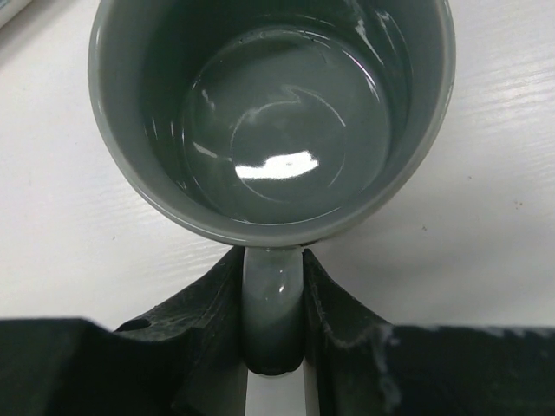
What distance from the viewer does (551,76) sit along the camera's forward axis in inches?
6.46

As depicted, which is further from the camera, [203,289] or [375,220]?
[375,220]

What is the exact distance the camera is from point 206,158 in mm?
155

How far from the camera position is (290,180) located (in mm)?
152

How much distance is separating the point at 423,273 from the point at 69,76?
0.19 meters

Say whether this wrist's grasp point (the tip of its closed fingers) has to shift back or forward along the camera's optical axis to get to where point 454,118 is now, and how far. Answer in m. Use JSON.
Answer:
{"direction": "forward", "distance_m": 0.019}

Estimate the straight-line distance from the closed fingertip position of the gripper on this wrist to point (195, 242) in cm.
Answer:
4.9

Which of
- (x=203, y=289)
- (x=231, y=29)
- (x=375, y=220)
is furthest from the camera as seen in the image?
(x=375, y=220)

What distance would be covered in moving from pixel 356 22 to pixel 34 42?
0.15 m

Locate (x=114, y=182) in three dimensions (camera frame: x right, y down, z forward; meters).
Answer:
(-0.079, -0.012, 0.183)

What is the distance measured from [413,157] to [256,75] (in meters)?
0.09

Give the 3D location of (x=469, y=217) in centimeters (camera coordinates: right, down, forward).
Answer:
(8.8, 0.4, 16.8)

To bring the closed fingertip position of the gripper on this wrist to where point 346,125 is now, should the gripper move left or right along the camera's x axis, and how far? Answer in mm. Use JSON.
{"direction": "right", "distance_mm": 28}

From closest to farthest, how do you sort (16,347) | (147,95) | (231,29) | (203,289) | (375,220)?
(16,347)
(203,289)
(147,95)
(231,29)
(375,220)

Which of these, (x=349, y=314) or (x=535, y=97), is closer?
(x=349, y=314)

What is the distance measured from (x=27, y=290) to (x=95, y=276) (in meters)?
0.04

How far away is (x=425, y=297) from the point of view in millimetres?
171

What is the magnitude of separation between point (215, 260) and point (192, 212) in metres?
0.09

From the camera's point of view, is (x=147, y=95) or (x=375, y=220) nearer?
(x=147, y=95)

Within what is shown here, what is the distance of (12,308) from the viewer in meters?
0.19

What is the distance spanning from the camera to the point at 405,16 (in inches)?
4.53

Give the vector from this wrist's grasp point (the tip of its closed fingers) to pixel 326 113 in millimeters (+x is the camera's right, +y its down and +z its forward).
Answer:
(20, -56, 2)

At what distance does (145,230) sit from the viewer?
18.2 centimetres

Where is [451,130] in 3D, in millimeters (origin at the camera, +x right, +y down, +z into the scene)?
(79, -35, 169)

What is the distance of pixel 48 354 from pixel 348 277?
5.98 inches

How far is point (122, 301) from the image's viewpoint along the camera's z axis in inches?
7.23

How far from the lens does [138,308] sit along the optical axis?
183 millimetres
